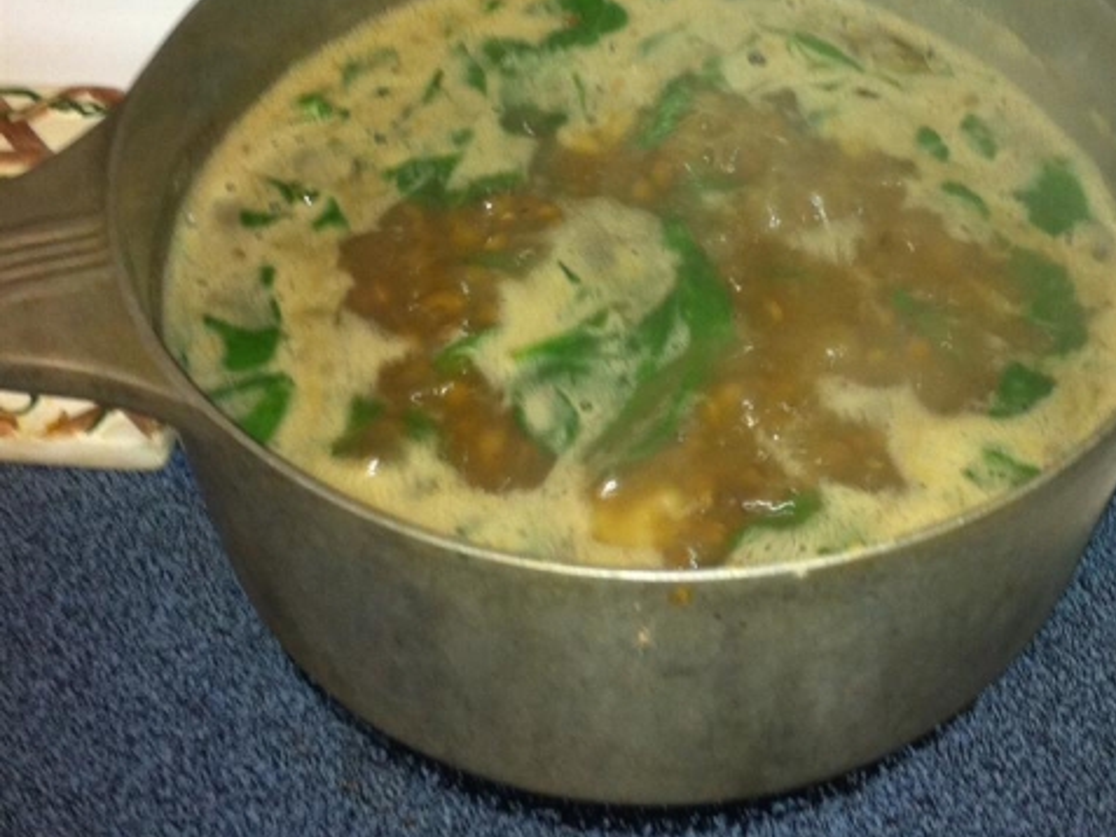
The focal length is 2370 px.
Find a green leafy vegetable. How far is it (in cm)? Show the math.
Pixel: (667, 363)
Edge pixels: (630, 464), (705, 253)
Span in pixels = √((705 - 630)² + (464 - 253)²) = 224 px
Actual span ≈ 5.6 cm
Depth = focal length · actual span / span in pixels = 2370 · 5.6 / 224 = 59.2 cm
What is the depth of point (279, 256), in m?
0.63
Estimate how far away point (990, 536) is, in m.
0.50
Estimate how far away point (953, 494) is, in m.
0.57
